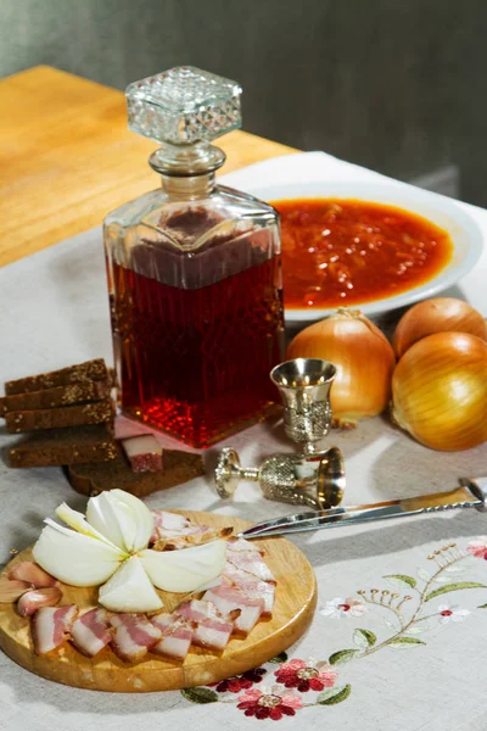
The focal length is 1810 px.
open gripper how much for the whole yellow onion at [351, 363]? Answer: It's about 2.6 inches across.
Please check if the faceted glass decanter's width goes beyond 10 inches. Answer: No.
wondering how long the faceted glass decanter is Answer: Estimated 9.0 inches.
